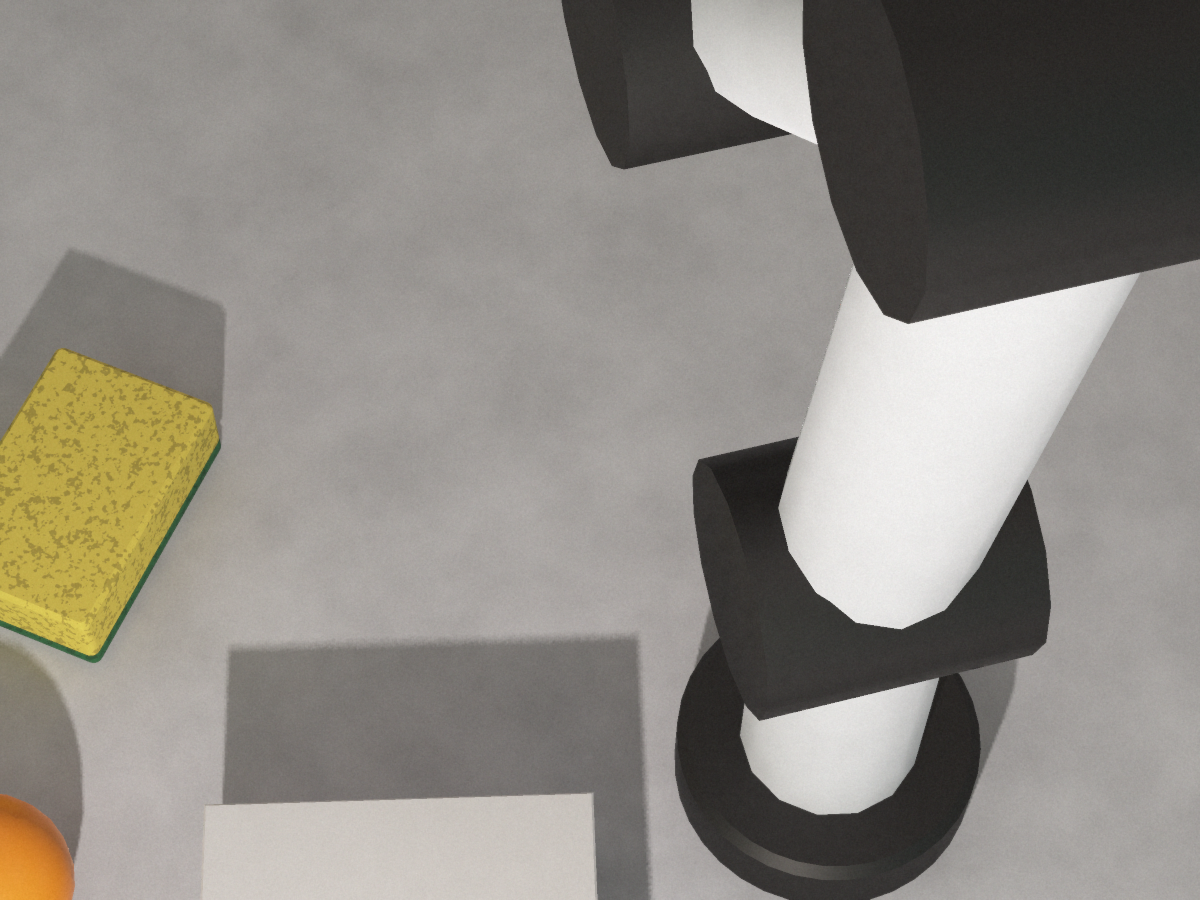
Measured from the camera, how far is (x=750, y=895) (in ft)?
3.409

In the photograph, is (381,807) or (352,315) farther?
(352,315)

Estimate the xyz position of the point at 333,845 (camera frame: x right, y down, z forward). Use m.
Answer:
(-0.098, 0.146, 0.990)

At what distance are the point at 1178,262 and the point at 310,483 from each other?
1.907 feet

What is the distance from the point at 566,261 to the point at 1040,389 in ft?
1.681

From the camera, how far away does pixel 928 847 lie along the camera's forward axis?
101.6cm

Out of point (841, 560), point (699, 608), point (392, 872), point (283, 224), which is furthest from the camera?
point (283, 224)

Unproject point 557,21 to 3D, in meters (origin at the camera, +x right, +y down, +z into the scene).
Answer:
(-0.020, -0.199, 1.247)

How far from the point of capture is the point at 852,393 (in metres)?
0.731

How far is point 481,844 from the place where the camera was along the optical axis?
3.250 feet

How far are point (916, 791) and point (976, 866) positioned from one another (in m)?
0.047

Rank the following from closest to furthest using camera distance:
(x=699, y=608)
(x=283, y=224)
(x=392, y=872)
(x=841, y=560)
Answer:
(x=841, y=560) → (x=392, y=872) → (x=699, y=608) → (x=283, y=224)

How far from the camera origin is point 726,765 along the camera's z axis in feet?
3.372

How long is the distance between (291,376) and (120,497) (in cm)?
10.5

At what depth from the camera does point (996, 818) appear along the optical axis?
1056mm

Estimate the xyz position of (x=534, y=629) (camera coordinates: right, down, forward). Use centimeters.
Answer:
(-2.7, 7.3, 109.4)

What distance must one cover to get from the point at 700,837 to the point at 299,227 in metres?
0.335

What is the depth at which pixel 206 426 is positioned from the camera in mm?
1105

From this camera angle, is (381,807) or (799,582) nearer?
(799,582)

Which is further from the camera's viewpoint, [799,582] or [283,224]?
[283,224]

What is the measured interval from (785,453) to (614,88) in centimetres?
17.7

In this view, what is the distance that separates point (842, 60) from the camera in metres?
0.603

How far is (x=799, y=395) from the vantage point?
3.771 ft
